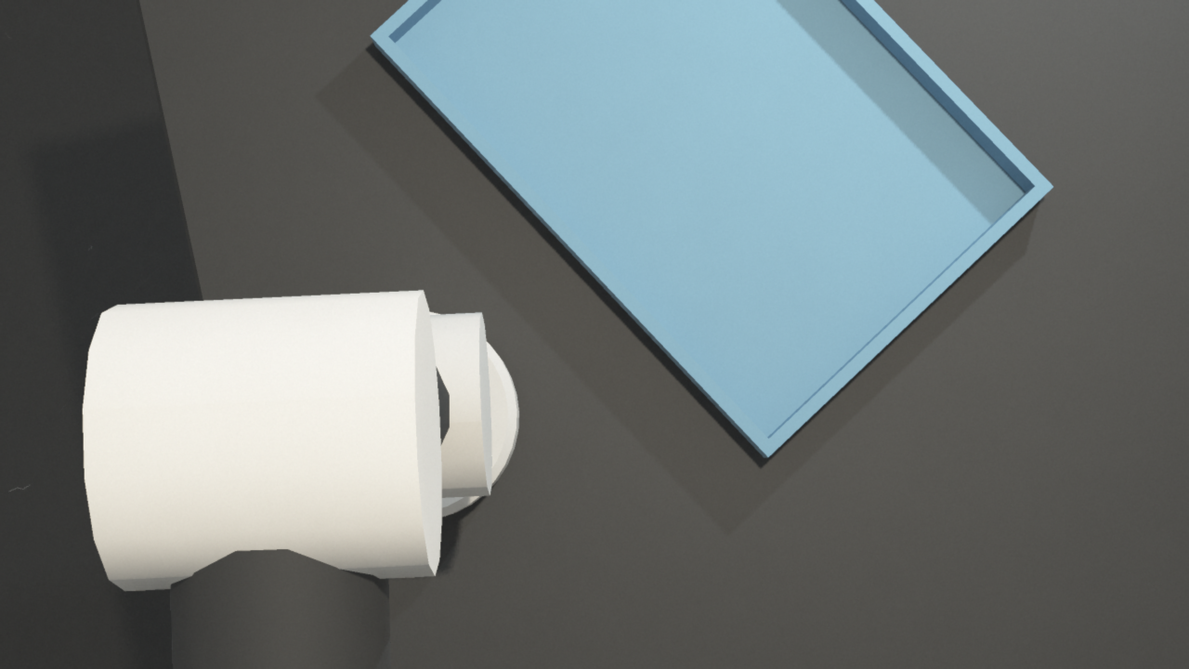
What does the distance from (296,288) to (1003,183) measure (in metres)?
0.349

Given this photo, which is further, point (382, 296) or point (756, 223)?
point (756, 223)

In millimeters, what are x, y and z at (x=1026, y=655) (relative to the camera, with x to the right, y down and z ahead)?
(208, 154, 908)

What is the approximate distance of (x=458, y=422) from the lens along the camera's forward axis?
0.745 meters

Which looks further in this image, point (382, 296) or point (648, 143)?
point (648, 143)

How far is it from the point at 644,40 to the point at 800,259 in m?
0.132

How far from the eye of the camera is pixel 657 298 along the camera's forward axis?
3.010 ft

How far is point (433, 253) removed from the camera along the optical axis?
92.2cm

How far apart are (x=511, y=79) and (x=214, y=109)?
147 mm

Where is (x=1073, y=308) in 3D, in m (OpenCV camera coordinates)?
(0.234, -0.012, 0.920)

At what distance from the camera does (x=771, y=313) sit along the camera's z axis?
91.7cm

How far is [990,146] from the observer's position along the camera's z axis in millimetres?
911

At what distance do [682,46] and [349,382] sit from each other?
495 mm

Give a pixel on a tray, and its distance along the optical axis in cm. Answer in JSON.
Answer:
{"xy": [730, 172], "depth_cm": 92.2}

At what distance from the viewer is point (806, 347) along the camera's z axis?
91.6 centimetres

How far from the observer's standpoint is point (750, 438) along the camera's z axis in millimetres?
893

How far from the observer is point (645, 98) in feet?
3.033
